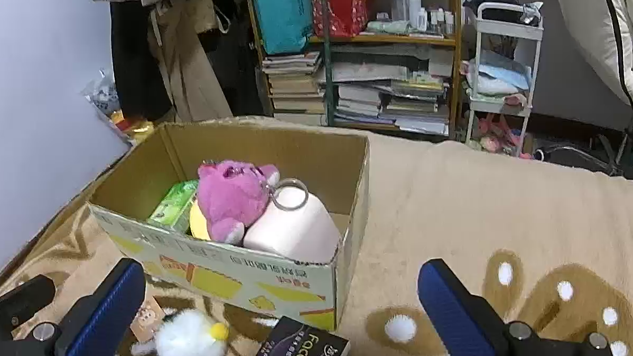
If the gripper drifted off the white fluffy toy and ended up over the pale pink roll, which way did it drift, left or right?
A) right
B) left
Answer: A)
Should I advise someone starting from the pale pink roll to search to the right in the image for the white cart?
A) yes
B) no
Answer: A)
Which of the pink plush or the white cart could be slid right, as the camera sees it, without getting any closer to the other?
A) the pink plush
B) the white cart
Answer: B)
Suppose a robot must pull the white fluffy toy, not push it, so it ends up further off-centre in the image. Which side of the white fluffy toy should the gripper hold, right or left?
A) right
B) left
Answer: B)
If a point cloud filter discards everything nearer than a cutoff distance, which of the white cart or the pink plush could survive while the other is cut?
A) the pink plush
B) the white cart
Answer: B)
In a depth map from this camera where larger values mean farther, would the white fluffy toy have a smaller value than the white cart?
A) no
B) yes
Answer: B)
